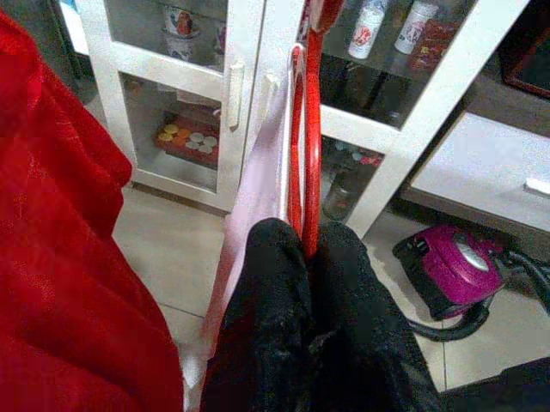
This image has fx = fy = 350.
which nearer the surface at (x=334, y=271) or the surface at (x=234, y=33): surface at (x=334, y=271)
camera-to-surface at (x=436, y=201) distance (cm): 79.6
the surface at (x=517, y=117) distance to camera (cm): 60.7
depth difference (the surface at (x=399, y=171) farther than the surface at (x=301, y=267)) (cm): 66.7
